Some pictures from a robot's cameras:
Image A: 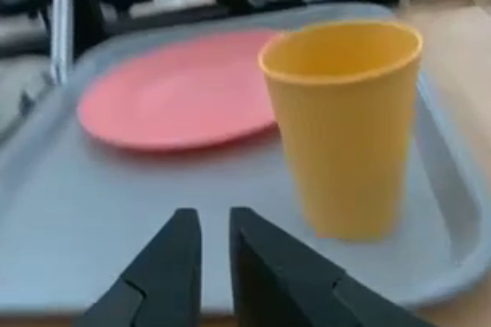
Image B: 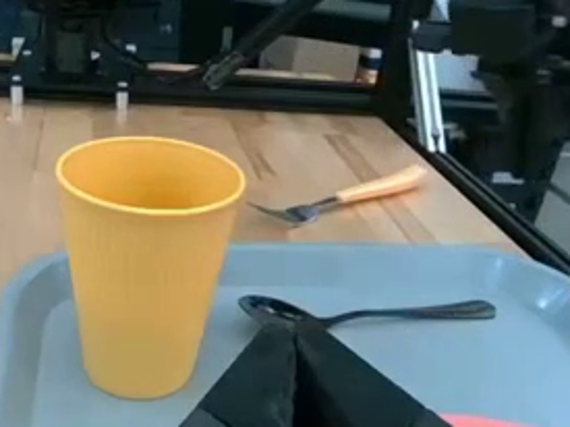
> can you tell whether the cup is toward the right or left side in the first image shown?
right
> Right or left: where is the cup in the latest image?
left
